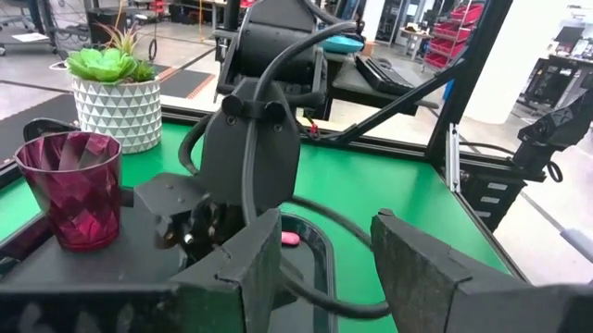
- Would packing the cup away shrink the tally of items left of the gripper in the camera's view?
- yes
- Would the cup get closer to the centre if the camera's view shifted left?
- yes
